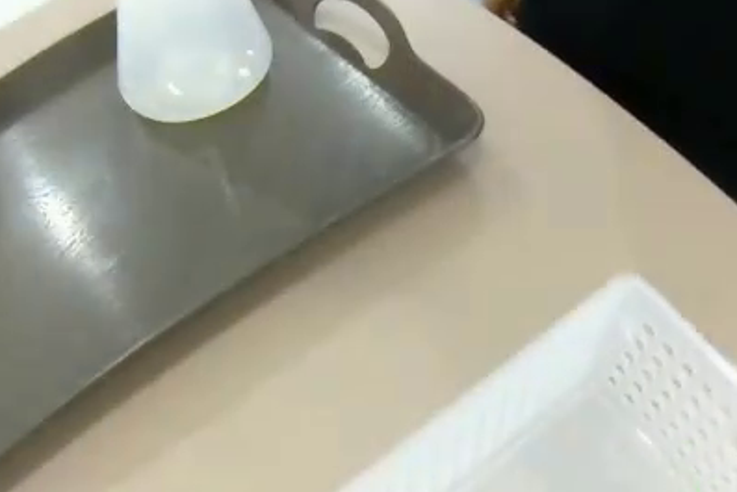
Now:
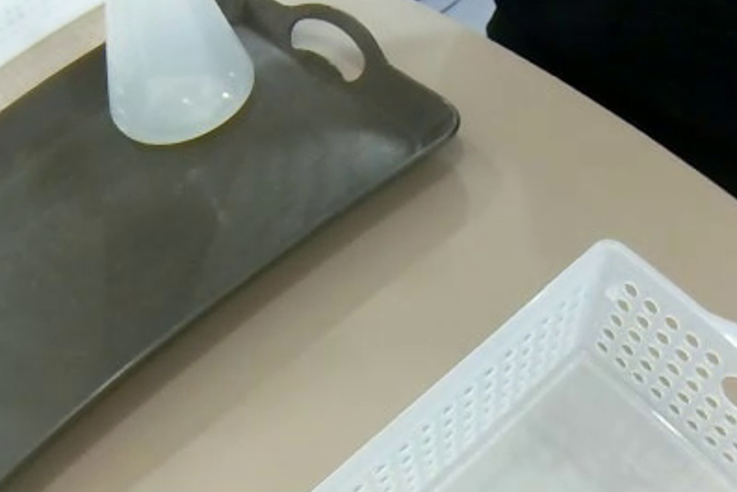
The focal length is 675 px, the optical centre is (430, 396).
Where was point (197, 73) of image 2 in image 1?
[213, 50]
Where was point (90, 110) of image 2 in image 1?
[100, 78]
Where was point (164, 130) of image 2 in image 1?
[173, 107]
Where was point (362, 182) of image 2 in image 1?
[377, 180]
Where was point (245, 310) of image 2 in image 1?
[245, 309]
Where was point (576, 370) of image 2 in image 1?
[583, 400]
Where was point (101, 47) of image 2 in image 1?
[114, 11]
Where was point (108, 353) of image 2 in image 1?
[100, 343]
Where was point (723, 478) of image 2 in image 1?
out of view
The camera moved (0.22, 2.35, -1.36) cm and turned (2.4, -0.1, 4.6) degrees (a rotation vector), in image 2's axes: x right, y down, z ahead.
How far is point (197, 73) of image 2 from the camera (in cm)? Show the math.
In image 1: (213, 50)
Lens distortion: too large to triangulate
Depth ≈ 38.3 cm
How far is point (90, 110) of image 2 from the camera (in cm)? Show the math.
In image 1: (100, 78)
Lens distortion: too large to triangulate
Depth ≈ 43.8 cm
